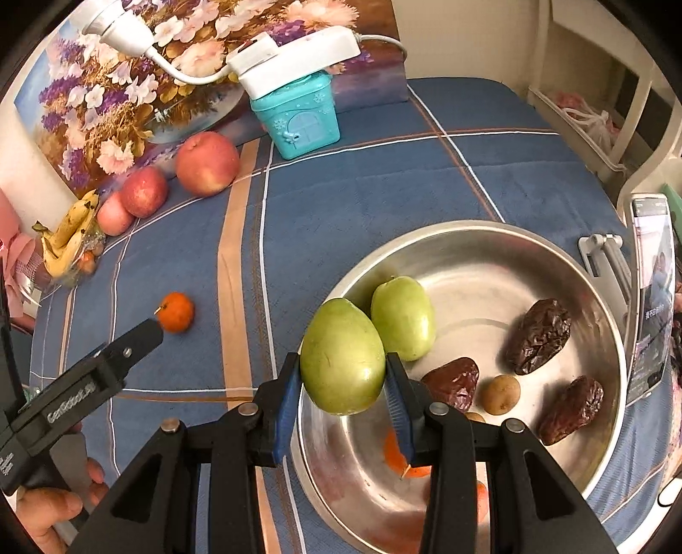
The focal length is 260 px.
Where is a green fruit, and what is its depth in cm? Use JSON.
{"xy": [342, 349], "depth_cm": 10.3}
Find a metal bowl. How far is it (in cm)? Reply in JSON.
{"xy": [481, 274], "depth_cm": 17.1}
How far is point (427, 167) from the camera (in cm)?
22.1
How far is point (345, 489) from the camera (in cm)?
13.0
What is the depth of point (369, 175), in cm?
22.8
